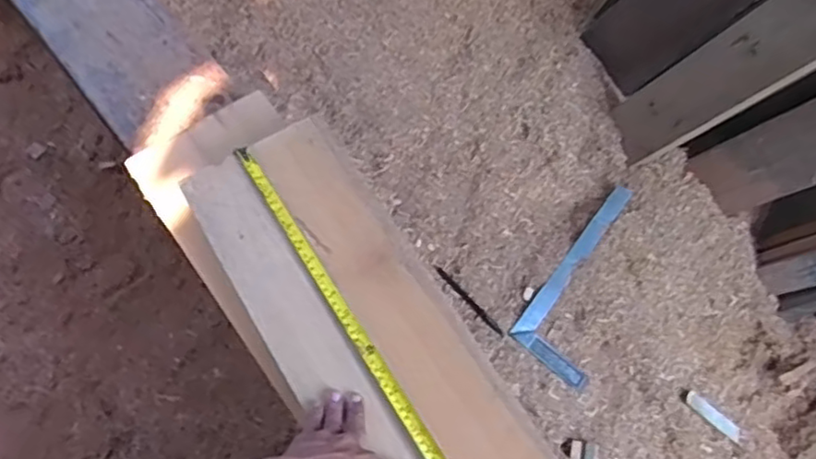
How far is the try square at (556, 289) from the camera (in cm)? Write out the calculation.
Edges: (618, 186), (568, 386)
Physical span ≈ 32.2 cm
Apparent span = sqrt((618 - 568)^2 + (386 - 186)^2) = 206 px
Focal length ≈ 650 px
Distance = focal length * physical span / apparent span = 650 * 32.2 / 206 = 101.6 cm
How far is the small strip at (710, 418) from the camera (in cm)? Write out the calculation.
Edges: (687, 394), (740, 438)
Physical span ≈ 10.5 cm
Apparent span = sqrt((740 - 687)^2 + (438 - 394)^2) = 69 px
Distance = focal length * physical span / apparent span = 650 * 10.5 / 69 = 98.9 cm
